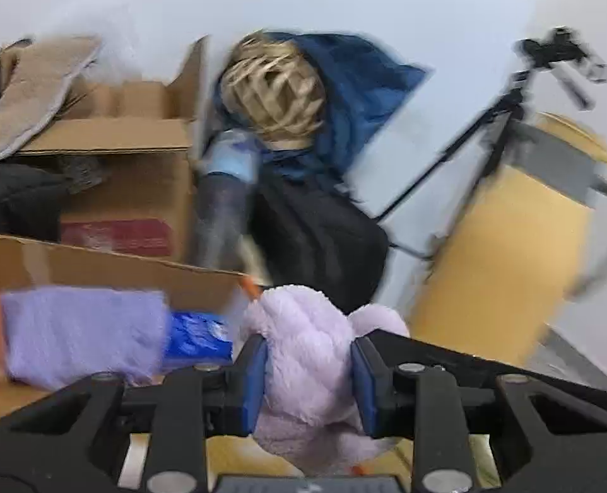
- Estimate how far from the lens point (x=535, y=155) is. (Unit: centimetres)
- About 39.8 centimetres.
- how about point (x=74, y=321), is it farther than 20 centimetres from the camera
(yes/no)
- Yes.
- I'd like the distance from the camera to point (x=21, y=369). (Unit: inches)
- About 10.4 inches.
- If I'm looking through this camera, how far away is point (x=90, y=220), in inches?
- About 19.7 inches.
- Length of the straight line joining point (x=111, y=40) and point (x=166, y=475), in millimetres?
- About 812 millimetres.
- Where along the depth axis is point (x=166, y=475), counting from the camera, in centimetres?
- About 6.3 centimetres.
